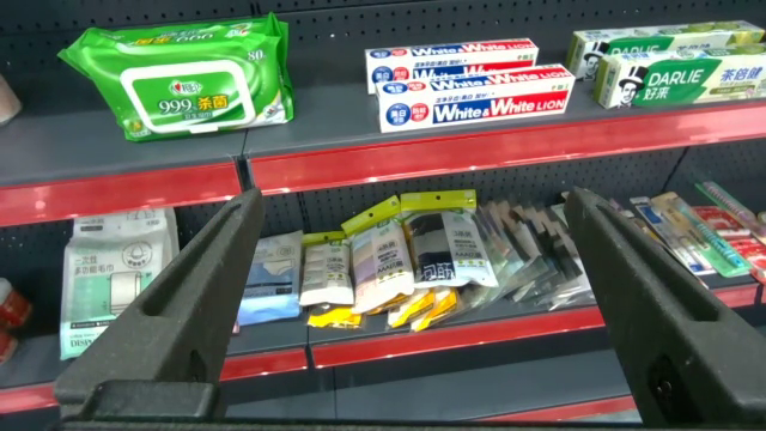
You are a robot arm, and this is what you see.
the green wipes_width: 11.3 cm
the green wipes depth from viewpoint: 38.9 cm
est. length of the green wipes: 18.5 cm
